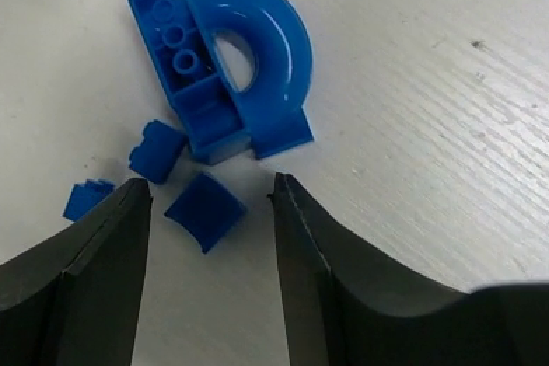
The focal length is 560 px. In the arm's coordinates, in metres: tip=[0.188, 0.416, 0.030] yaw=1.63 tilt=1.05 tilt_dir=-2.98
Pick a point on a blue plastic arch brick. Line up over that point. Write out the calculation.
Blue plastic arch brick: pixel (179, 11)
Where the gripper would land: (213, 189)
Offset right in the image ≈ -0.006 m
Offset up in the image ≈ 0.046 m
Image right, in the arm's axes = (cos(yaw), sin(yaw)) = (cos(1.63), sin(1.63)) = (-0.059, 0.998)
Image up, in the arm's axes = (-sin(yaw), cos(yaw)) = (-0.998, -0.059)
Move = offset right × image right + offset up × image up = -0.006 × (-0.059, 0.998) + 0.046 × (-0.998, -0.059) = (-0.046, -0.009) m
Target = tip + move = (0.188, 0.416) + (-0.046, -0.009) = (0.142, 0.407) m
Distance to move = √((-0.046)² + (-0.009)²) = 0.047 m
Lined up before the move (within 0.02 m)? 0.047 ≥ 0.02, so no
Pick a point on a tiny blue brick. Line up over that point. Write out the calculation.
Tiny blue brick: pixel (207, 211)
Where the gripper would land: (213, 189)
Offset right in the image ≈ -0.001 m
Offset up in the image ≈ -0.006 m
Image right, in the arm's axes = (cos(yaw), sin(yaw)) = (cos(1.63), sin(1.63)) = (-0.059, 0.998)
Image up, in the arm's axes = (-sin(yaw), cos(yaw)) = (-0.998, -0.059)
Move = offset right × image right + offset up × image up = -0.001 × (-0.059, 0.998) + (-0.006) × (-0.998, -0.059) = (0.006, -0.001) m
Target = tip + move = (0.188, 0.416) + (0.006, -0.001) = (0.194, 0.415) m
Distance to move = √(0.006² + (-0.001)²) = 0.006 m
Lined up before the move (within 0.02 m)? 0.006 < 0.02, so yes
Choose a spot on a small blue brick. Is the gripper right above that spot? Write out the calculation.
Small blue brick: pixel (86, 194)
Where the gripper would land: (213, 189)
Offset right in the image ≈ -0.033 m
Offset up in the image ≈ -0.001 m
Image right, in the arm's axes = (cos(yaw), sin(yaw)) = (cos(1.63), sin(1.63)) = (-0.059, 0.998)
Image up, in the arm's axes = (-sin(yaw), cos(yaw)) = (-0.998, -0.059)
Move = offset right × image right + offset up × image up = -0.033 × (-0.059, 0.998) + (-0.001) × (-0.998, -0.059) = (0.003, -0.033) m
Target = tip + move = (0.188, 0.416) + (0.003, -0.033) = (0.191, 0.383) m
Distance to move = √(0.003² + (-0.033)²) = 0.033 m
Lined up (within 0.02 m)? 0.033 ≥ 0.02, so no
